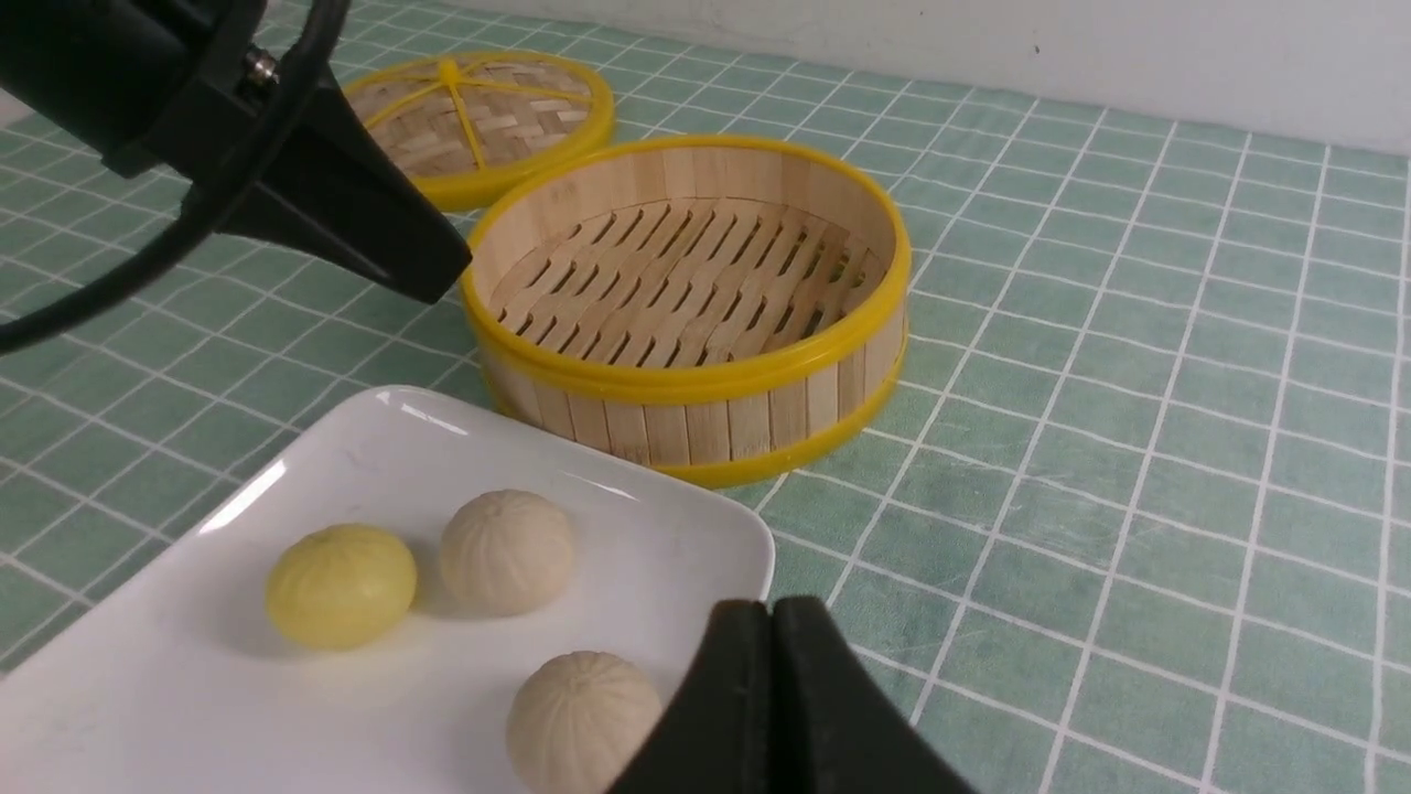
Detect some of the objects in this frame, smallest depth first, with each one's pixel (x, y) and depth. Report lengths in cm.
1. beige round bun: [574, 726]; 31.9 cm
2. yellow round bun: [341, 586]; 36.9 cm
3. beige round bun: [505, 553]; 37.5 cm
4. white tray: [179, 682]; 38.8 cm
5. bamboo steamer basket: [709, 311]; 52.1 cm
6. bamboo steamer lid: [465, 129]; 69.5 cm

